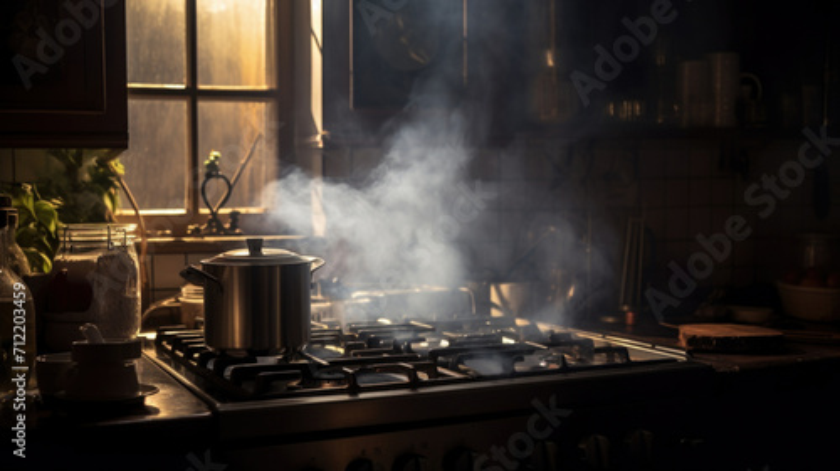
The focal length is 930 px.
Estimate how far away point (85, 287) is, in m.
1.914
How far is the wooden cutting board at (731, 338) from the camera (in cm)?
208.0
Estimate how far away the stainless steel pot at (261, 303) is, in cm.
163.2
